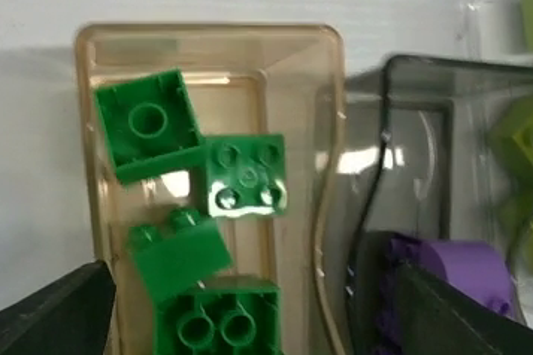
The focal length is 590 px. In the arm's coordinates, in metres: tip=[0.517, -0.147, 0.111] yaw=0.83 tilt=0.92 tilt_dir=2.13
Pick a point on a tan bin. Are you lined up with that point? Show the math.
Tan bin: pixel (212, 33)
Where the gripper would land if lowered straight down: (202, 256)
Offset right in the image ≈ -0.004 m
Offset up in the image ≈ 0.068 m
Image right, in the arm's axes = (cos(yaw), sin(yaw)) = (cos(0.83), sin(0.83)) = (0.675, 0.738)
Image up, in the arm's axes = (-sin(yaw), cos(yaw)) = (-0.738, 0.675)
Move = offset right * image right + offset up * image up = -0.004 * (0.675, 0.738) + 0.068 * (-0.738, 0.675) = (-0.053, 0.043) m
New position = tip + move = (0.517, -0.147) + (-0.053, 0.043) = (0.464, -0.104) m
Length of the move = sqrt((-0.053)^2 + 0.043^2) = 0.068 m
Lined up (within 0.02 m)? 0.068 >= 0.02, so no
